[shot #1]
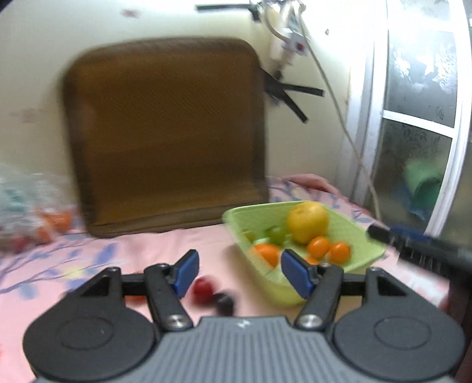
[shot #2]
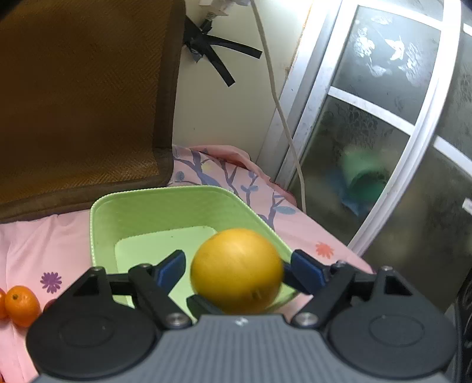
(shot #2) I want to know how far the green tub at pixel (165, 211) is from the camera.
About 24.4 cm from the camera.
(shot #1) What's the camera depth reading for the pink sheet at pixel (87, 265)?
Roughly 23.6 cm.
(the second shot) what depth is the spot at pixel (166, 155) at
I'd estimate 35.5 cm.
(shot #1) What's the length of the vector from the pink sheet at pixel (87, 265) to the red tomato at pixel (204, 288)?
Roughly 16.8 cm in a straight line.
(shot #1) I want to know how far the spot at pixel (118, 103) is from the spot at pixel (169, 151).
12.5 cm
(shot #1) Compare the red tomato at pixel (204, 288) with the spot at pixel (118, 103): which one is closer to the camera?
I'd say the red tomato at pixel (204, 288).
